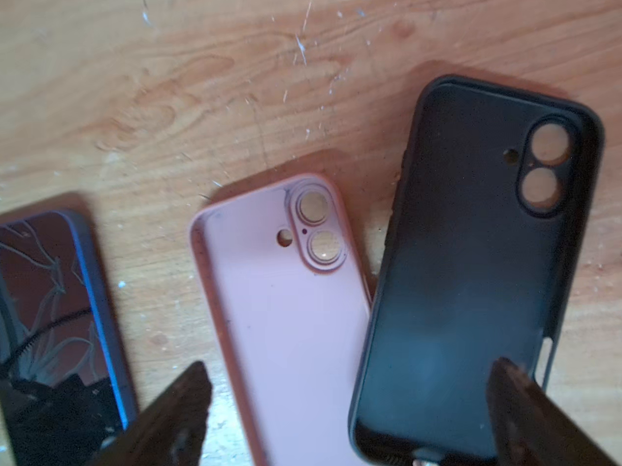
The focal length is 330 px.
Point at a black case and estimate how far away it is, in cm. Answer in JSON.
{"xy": [481, 257], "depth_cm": 14.3}
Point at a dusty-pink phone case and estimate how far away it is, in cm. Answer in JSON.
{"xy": [287, 302], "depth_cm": 15.7}
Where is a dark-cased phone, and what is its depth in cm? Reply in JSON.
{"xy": [31, 261], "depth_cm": 16.6}
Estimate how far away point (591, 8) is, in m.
0.139
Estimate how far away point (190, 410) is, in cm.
8.4
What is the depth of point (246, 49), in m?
0.157
